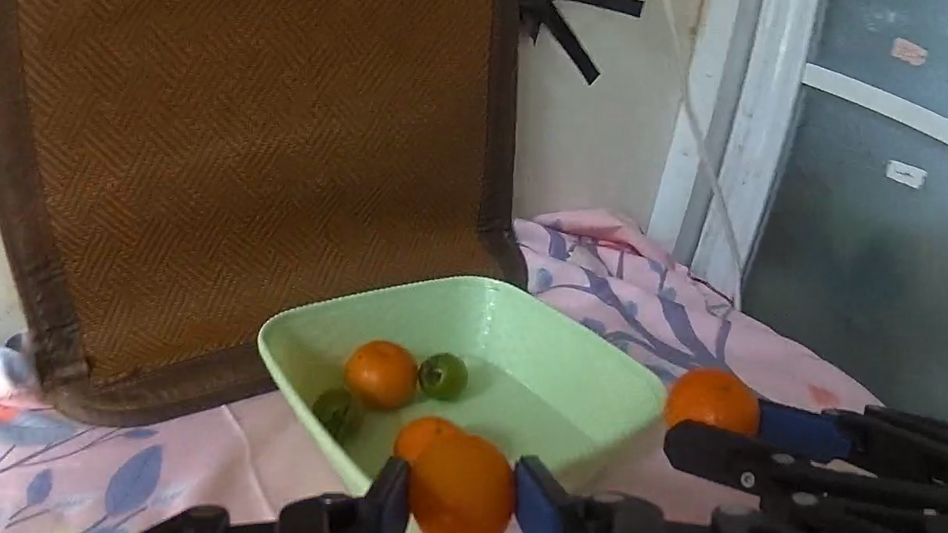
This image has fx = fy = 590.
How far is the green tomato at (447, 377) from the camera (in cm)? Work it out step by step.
True span: about 2.7 cm
Edges: (418, 377), (468, 377)
Apparent span = 468 - 418 = 50 px
Depth = focal length * true span / apparent span = 590 * 2.7 / 50 = 31.9 cm
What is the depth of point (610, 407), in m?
0.311
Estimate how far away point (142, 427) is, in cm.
28.8
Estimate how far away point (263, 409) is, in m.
0.309
